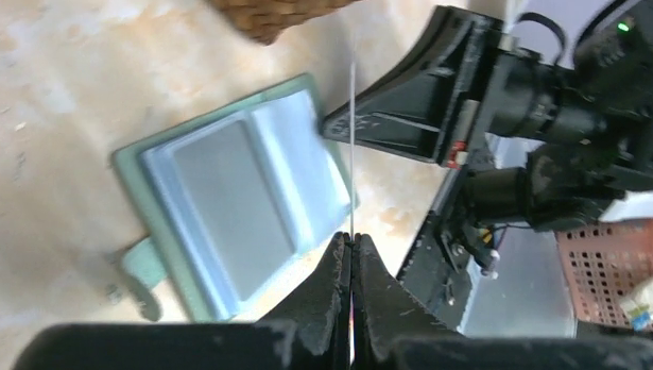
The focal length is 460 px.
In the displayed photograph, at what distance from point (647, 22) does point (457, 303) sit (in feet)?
1.018

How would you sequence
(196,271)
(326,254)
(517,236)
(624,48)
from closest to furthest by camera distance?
(326,254), (196,271), (624,48), (517,236)

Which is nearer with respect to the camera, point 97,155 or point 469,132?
point 97,155

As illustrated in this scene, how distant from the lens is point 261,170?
0.266m

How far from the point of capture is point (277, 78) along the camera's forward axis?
0.301 metres

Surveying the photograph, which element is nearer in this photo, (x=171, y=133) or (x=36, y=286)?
(x=36, y=286)

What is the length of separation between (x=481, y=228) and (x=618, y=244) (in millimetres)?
436

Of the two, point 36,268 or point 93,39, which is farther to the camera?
point 93,39

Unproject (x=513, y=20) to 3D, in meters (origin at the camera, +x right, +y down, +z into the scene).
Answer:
(0.118, -0.103, 0.281)

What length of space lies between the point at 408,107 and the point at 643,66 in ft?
0.473

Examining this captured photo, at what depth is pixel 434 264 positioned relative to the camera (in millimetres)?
449

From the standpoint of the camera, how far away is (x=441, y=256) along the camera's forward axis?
1.511 ft

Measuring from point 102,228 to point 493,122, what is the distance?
247mm

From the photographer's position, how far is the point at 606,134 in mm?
329

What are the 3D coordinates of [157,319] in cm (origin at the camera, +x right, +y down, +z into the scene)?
(-7.9, 6.3, 21.8)

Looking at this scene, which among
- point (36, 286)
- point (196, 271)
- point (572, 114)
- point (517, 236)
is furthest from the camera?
point (517, 236)

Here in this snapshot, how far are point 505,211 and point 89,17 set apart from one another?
1.376ft

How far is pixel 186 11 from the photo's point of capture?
250 millimetres

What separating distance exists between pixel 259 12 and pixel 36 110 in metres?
0.123

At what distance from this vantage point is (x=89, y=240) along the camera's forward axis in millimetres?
199

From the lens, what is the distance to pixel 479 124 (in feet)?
0.973

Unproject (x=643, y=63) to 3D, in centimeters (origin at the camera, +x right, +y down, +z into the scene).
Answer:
(18.9, -7.3, 26.0)

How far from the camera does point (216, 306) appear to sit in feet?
0.766
